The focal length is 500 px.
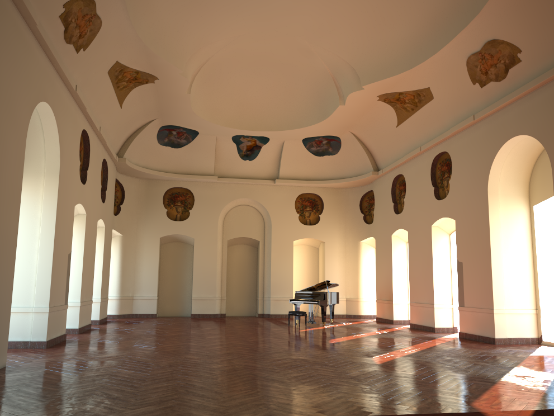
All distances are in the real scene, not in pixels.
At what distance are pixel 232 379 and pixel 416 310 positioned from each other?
32.1ft

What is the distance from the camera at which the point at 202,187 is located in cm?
1970

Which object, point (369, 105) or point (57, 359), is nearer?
point (57, 359)

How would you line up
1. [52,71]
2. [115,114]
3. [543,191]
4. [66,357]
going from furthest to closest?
[115,114]
[543,191]
[52,71]
[66,357]

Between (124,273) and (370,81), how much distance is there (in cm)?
1119

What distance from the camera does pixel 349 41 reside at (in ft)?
44.2

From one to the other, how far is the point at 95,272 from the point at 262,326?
548 cm

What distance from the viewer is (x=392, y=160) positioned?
56.9ft

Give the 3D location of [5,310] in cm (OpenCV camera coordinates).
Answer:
(-407, 154, 741)

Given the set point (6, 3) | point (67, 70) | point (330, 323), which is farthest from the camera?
point (330, 323)

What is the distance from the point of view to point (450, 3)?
1088cm

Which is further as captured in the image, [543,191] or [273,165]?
[273,165]

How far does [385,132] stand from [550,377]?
10.7 m

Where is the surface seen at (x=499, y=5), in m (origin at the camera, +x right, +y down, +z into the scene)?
(4.35, -3.95, 9.73)

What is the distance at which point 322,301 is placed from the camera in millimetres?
15574

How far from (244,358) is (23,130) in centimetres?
524

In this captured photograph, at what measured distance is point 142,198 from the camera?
63.1 feet

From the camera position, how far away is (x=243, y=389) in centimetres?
607

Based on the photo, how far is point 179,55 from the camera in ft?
42.1

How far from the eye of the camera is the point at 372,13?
12484mm

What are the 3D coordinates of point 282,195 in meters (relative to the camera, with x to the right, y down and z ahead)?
(0.21, -0.51, 20.21)

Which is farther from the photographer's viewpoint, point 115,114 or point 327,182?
point 327,182

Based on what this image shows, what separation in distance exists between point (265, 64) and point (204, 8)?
3.91 meters
